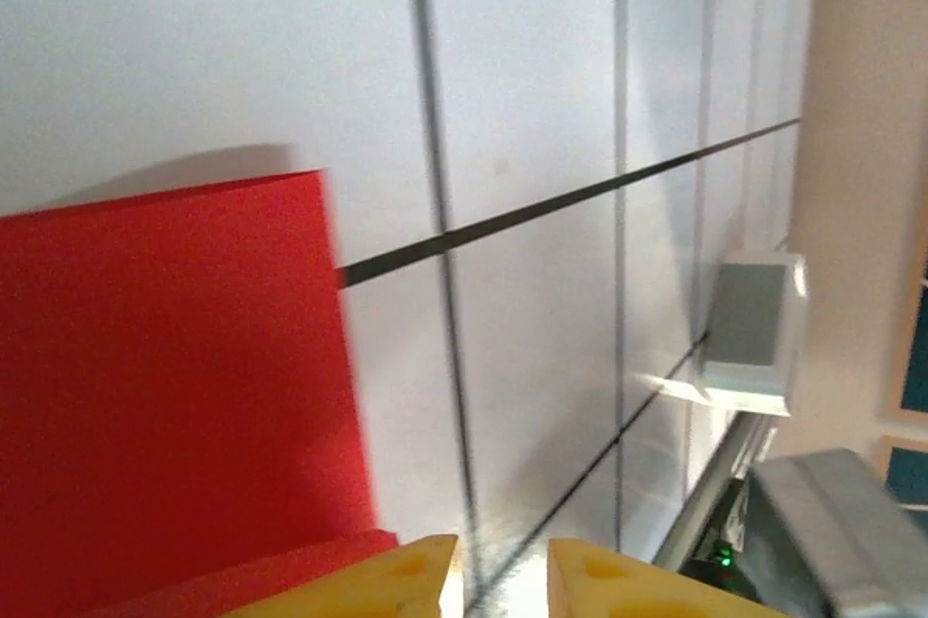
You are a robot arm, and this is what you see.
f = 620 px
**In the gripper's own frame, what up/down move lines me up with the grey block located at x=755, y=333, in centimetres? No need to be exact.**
Down by 7 cm.

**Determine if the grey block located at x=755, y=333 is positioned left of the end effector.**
No.

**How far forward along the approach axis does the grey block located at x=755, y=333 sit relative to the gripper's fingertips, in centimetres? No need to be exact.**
23 cm.

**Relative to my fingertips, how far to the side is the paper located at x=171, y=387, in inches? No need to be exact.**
Left by 2 in.

